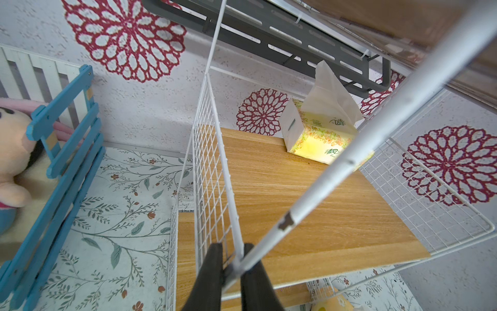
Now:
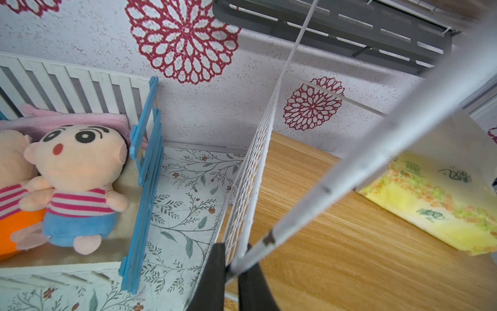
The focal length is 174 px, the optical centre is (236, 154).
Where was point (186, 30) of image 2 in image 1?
[129, 25]
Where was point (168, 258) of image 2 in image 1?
[86, 268]
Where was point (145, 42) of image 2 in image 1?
[83, 31]
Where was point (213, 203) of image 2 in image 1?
[154, 207]
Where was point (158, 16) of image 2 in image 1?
[97, 6]
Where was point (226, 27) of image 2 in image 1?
[171, 28]
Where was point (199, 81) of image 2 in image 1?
[146, 79]
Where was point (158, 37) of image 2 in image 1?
[97, 27]
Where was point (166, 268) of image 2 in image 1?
[80, 281]
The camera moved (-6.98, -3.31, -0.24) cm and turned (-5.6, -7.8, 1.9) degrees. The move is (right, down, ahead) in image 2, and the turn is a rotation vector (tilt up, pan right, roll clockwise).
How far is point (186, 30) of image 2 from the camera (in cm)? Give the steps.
In image 1: (129, 25)
Lens distortion: small, but non-square pixels can throw off triangulation
Depth ≈ 32.8 cm
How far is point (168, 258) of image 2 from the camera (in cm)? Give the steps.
In image 1: (86, 268)
Lens distortion: small, but non-square pixels can throw off triangulation
Depth ≈ 33.6 cm
